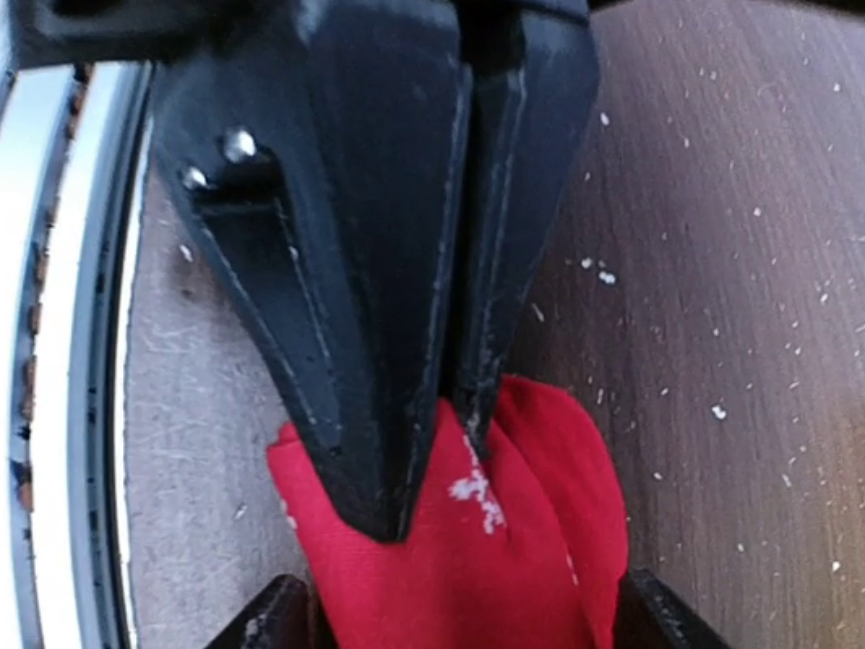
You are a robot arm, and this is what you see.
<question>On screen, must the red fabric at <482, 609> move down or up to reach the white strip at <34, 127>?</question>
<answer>Up.</answer>
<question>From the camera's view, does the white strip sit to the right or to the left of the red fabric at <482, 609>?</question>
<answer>Left.</answer>
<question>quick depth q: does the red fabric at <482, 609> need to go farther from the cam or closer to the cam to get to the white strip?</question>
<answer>Farther.</answer>
